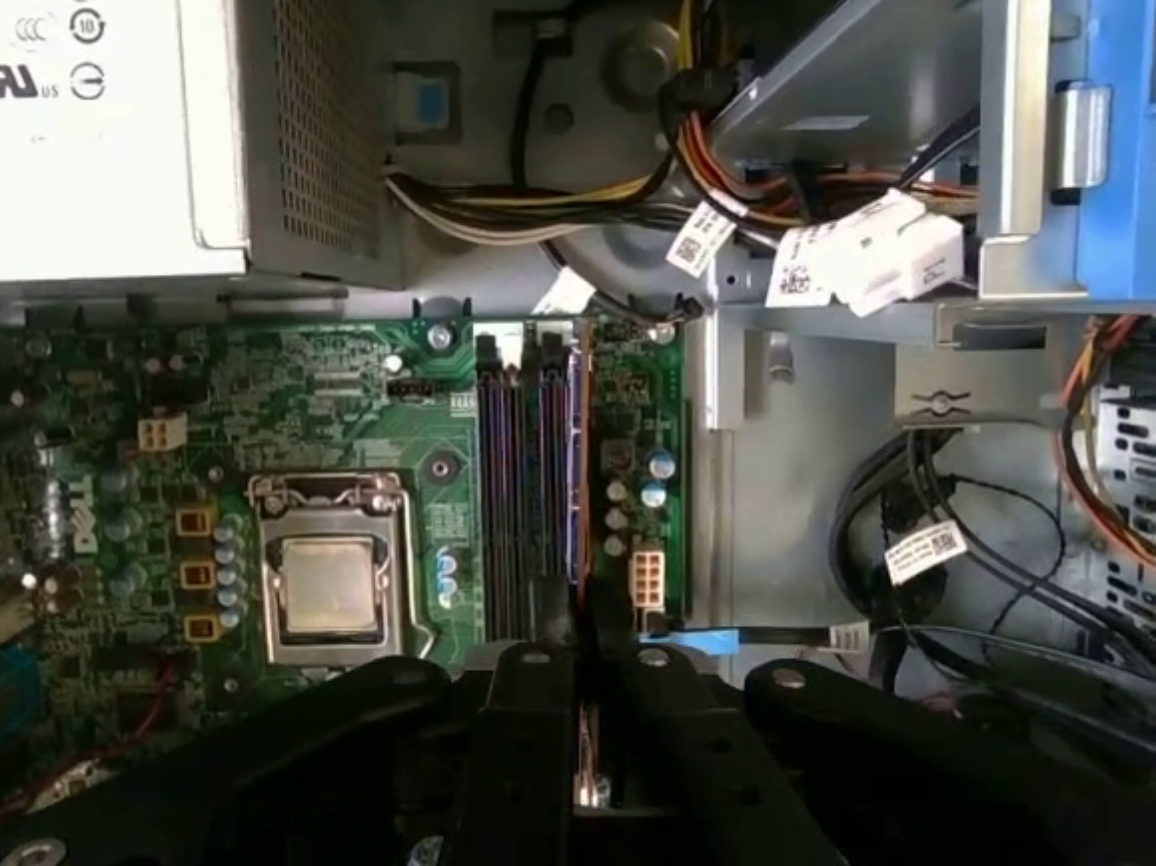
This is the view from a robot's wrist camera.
0.06m of clearance, enough for the square silver processor located at (328, 571)? True or false?

true

